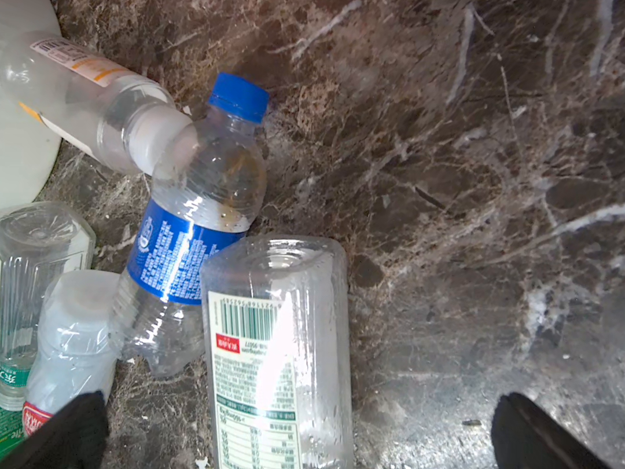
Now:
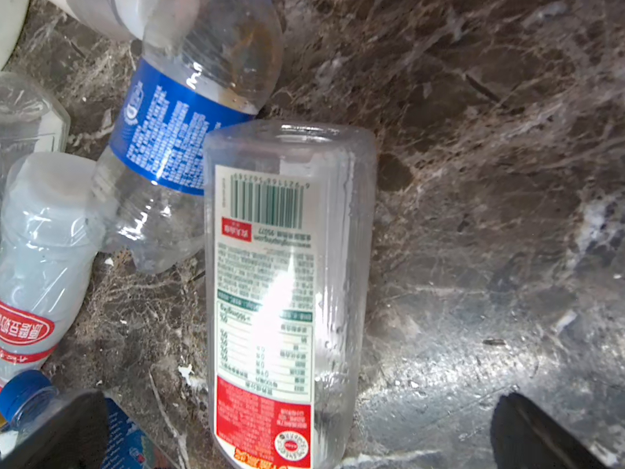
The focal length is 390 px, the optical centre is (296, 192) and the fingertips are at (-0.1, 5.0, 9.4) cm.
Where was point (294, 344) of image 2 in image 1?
[282, 441]
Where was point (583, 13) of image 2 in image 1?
[499, 136]
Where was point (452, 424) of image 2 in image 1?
out of view
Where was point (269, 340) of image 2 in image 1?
[262, 438]
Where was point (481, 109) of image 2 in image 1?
[431, 215]
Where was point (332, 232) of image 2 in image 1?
[307, 338]
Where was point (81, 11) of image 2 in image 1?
[102, 157]
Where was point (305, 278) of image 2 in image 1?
[285, 383]
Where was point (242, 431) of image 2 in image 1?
out of view
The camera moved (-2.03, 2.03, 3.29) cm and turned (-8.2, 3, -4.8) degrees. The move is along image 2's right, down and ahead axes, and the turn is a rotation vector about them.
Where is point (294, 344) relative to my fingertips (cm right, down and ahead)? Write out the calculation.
Same point in image 1: (282, 441)
Lens distortion: small
With the camera's turn undone = (282, 441) rotated by (8.2, -3, 4.8) degrees = (246, 367)
Parallax in x = 246 - 294 = -48 px
Pixels from centre = 246 - 296 = -50 px
Depth = (focal length · move right - pixels from centre · move ahead) / parallax = (390 · (-2.03) - (-50) · 3.29) / (-48) = (-791.7 - (-164.5)) / (-48) = -627.2 / (-48) = 13.1 cm
Right of the camera ≈ -0.1 cm
Down from the camera ≈ 4.8 cm
From the fingertips = (right, down, depth) - fingertips = (-0.1, 4.8, 13.1) - (-0.1, 5.0, 9.4) = (0.0, -0.2, 3.7) cm
Is that point where the fingertips would close? no
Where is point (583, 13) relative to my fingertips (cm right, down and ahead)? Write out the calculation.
Same point in image 1: (499, 136)
Lens distortion: small
With the camera's turn undone = (499, 136) rotated by (8.2, -3, 4.8) degrees = (485, 96)
Parallax in x = 485 - 583 = -98 px
Pixels from centre = 485 - 296 = 189 px
Depth = (focal length · move right - pixels from centre · move ahead) / parallax = (390 · (-2.03) - 189 · 3.29) / (-98) = (-791.7 - 621.81) / (-98) = -1413.51 / (-98) = 14.4 cm
Right of the camera ≈ 10.6 cm
Down from the camera ≈ -6.3 cm
From the fingertips = (right, down, depth) - fingertips = (10.6, -6.3, 14.4) - (-0.1, 5.0, 9.4) = (10.7, -11.3, 5.0) cm
Is that point where the fingertips would close? no
